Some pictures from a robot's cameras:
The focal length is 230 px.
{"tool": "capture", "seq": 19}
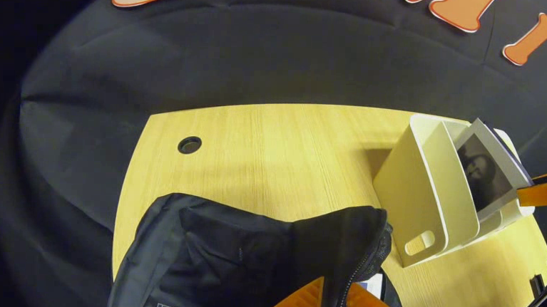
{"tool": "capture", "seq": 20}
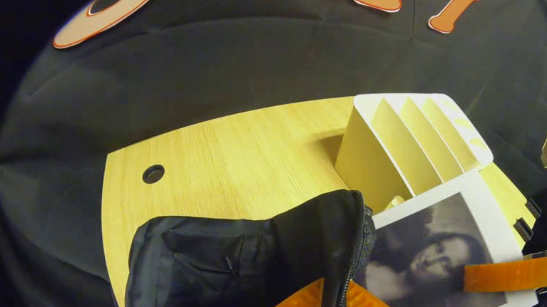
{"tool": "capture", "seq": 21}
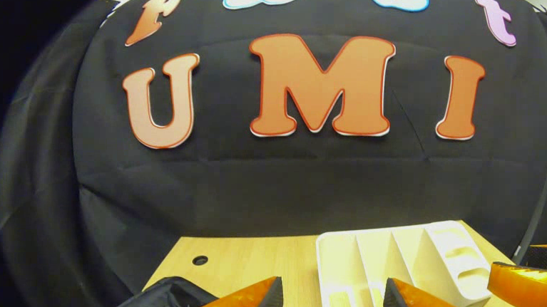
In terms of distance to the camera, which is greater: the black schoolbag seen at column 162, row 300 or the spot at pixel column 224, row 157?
spot at pixel column 224, row 157
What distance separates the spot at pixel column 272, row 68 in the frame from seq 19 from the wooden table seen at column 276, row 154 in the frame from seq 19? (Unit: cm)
22.5
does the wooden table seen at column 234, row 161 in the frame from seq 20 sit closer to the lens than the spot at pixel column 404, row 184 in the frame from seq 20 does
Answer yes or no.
No
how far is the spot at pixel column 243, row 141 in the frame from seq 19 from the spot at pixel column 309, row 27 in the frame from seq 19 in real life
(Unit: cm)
30.7
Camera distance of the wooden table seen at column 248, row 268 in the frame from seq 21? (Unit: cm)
58.2
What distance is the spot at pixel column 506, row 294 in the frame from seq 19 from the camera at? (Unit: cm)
20.5
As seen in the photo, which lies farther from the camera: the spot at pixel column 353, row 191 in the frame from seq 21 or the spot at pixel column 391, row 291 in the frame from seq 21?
spot at pixel column 353, row 191 in the frame from seq 21
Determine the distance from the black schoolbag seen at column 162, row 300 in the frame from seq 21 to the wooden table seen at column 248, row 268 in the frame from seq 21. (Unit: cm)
29.1
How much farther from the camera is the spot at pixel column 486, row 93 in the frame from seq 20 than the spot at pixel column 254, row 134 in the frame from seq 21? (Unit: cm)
15.2
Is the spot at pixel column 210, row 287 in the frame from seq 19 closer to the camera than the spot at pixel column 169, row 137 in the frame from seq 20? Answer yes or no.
Yes
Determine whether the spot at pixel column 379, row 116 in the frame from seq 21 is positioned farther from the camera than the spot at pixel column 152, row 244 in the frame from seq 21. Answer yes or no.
No
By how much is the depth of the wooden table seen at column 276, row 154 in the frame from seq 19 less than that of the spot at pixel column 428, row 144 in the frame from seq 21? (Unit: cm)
7.6
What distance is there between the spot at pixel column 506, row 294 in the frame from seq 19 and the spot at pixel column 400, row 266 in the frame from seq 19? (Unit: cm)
34.7
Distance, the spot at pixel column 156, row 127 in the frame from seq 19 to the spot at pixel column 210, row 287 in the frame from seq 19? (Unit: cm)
45.4
